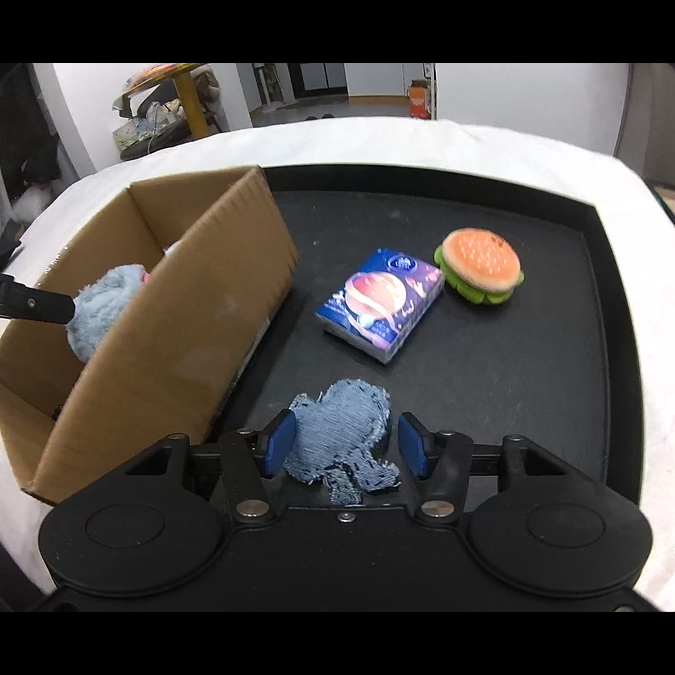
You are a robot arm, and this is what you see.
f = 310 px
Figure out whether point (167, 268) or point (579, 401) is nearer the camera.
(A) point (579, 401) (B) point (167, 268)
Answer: (B) point (167, 268)
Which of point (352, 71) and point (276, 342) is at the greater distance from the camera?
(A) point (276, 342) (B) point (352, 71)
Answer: (B) point (352, 71)
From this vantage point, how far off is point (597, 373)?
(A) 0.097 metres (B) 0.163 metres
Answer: (B) 0.163 metres
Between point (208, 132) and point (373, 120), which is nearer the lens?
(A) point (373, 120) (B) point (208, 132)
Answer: (A) point (373, 120)
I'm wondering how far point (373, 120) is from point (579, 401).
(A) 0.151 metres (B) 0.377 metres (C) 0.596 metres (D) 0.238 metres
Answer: (C) 0.596 metres
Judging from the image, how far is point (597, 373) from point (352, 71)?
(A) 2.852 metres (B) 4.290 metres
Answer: (A) 2.852 metres
